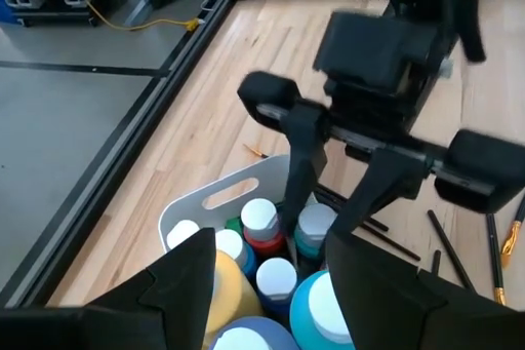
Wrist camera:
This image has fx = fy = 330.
the small teal bottle at (320,332) lateral position vs fingertips (cm; use signs: + is left) = -2.5
remaining stroke from fingertips to the small teal bottle at (320,332) (cm) = 2.1
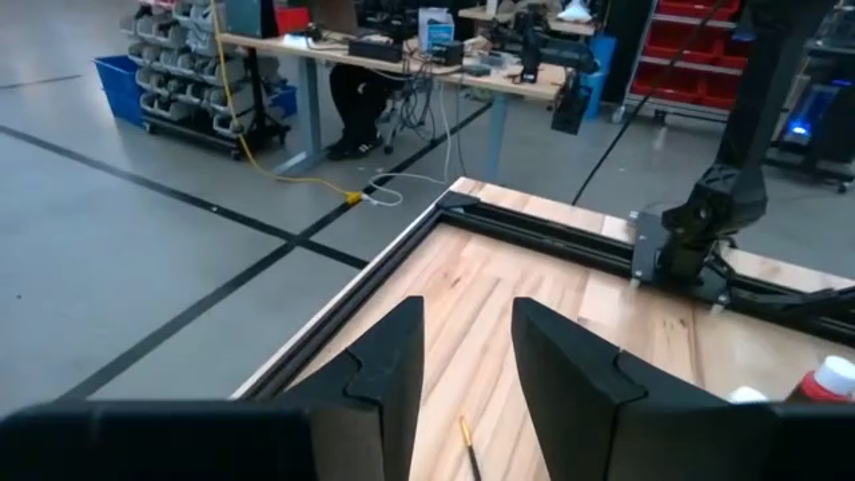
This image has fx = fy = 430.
the white cap at (830,373) lateral position vs fingertips (cm; use signs: + is left) = -34.3
remaining stroke from fingertips to the white cap at (830,373) (cm) = 22.3
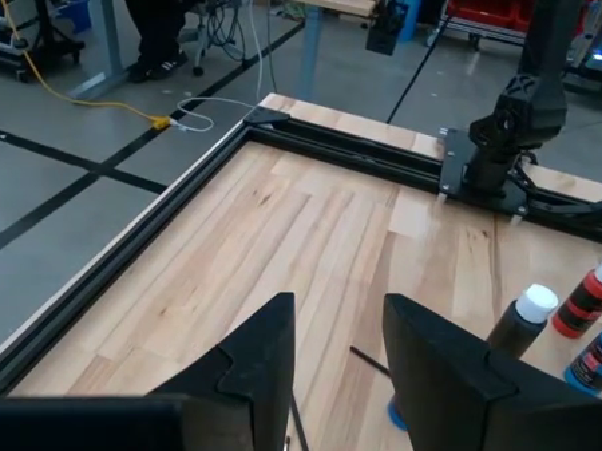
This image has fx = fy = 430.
the white cap at (537,303) lateral position vs fingertips (cm; count left as positive) = -18.7
remaining stroke from fingertips to the white cap at (537,303) (cm) = 22.8
